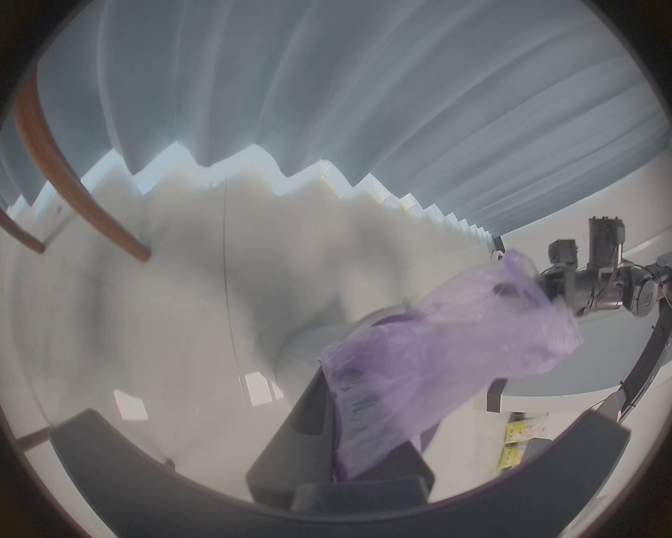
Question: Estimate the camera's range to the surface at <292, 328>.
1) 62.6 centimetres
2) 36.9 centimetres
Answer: 2

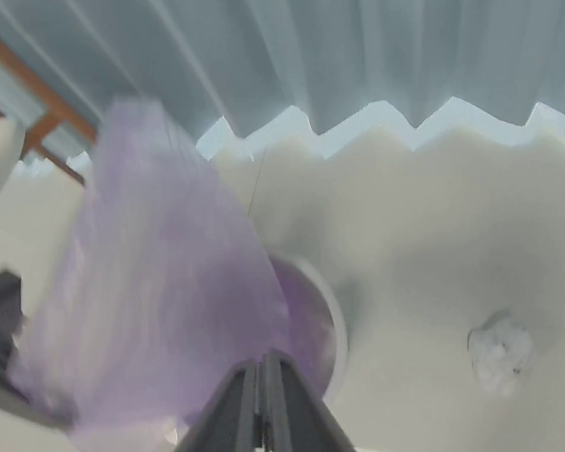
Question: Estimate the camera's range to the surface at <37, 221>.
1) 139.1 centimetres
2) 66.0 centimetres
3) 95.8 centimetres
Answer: 3

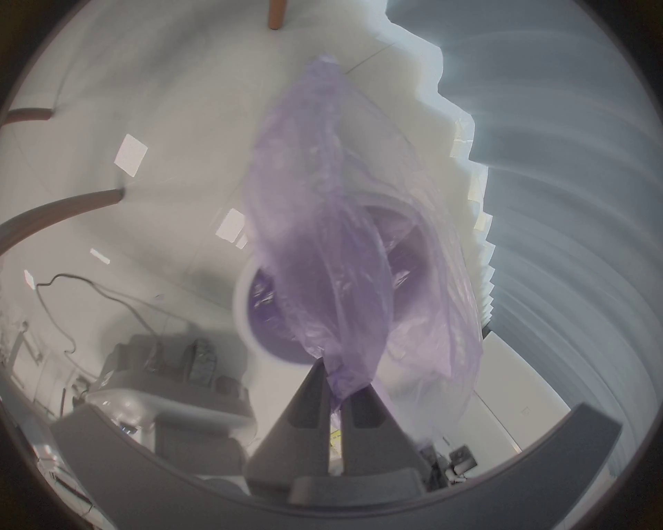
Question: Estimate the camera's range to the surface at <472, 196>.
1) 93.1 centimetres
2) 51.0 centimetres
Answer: 2

